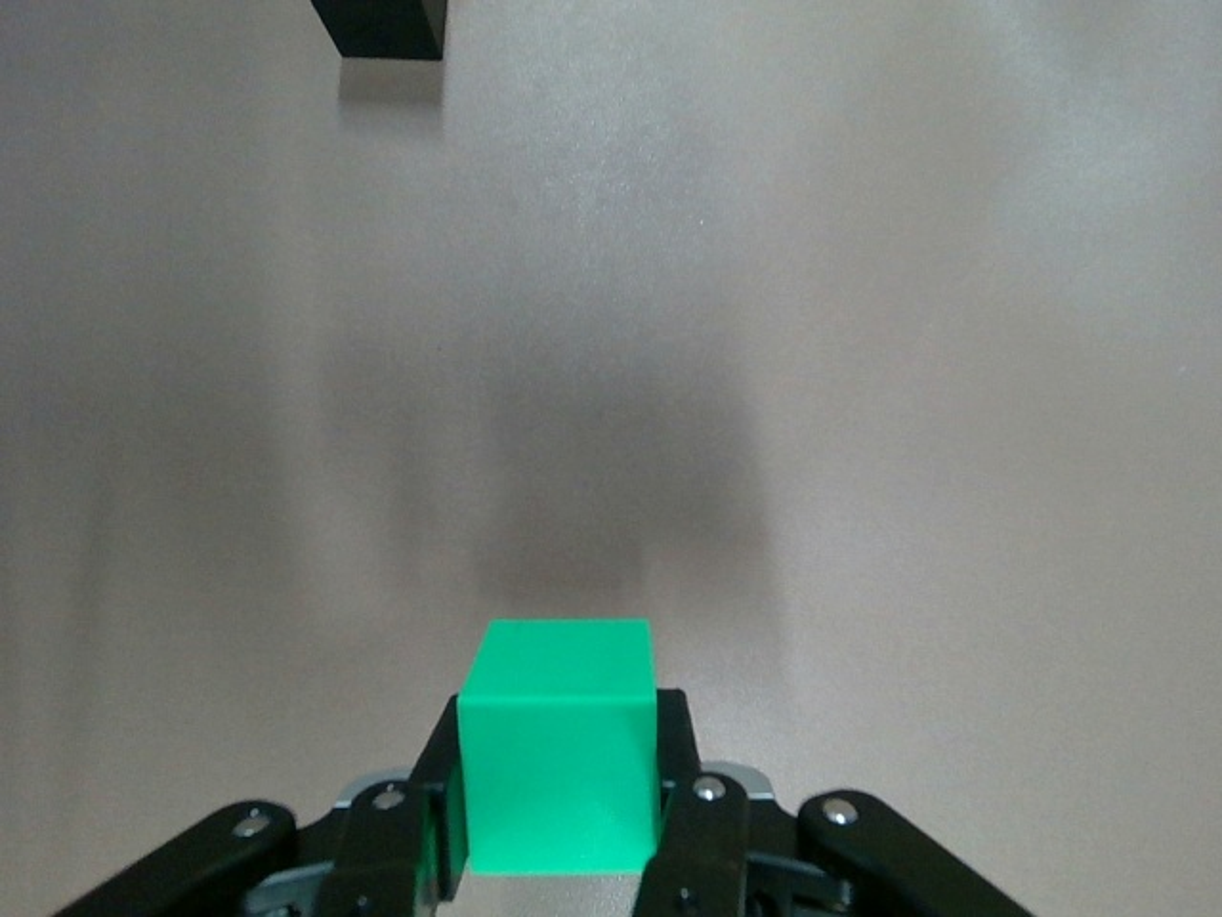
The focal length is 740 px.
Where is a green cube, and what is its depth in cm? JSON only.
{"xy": [558, 702], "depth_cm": 12.5}
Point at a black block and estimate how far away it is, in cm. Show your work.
Pixel: (392, 29)
Edge pixels: (329, 30), (443, 30)
Span in the image = 443 - 329 = 114 px
Actual span ~ 3.6 cm
Distance = focal length * actual span / span in the image = 740 * 3.6 / 114 = 23.4 cm
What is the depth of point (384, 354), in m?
0.235
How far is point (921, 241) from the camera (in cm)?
23.8
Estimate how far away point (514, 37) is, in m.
0.247
